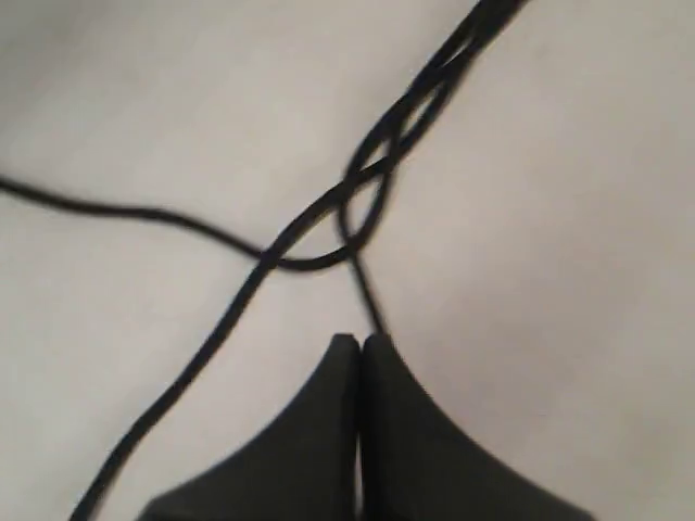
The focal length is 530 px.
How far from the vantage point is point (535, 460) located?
244mm

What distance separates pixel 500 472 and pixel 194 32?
293 mm

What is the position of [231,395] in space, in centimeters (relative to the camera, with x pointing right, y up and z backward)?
(-5.3, -7.2, -24.7)

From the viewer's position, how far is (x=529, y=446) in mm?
245

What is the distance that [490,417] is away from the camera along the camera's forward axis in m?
0.25

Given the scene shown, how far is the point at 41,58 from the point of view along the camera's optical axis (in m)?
0.29

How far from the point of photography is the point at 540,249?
10.61 inches

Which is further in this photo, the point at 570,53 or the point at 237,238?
the point at 570,53

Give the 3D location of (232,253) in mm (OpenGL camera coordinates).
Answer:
(-56, -7, -264)

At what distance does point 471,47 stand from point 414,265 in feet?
0.43

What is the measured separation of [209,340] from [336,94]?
144 mm

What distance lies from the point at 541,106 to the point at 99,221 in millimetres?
238

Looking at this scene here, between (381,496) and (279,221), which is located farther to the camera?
(279,221)

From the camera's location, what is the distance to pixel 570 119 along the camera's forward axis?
291 millimetres

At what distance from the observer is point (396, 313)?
10.19 inches

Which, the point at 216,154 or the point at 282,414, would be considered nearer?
the point at 282,414

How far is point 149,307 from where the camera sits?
0.26 m
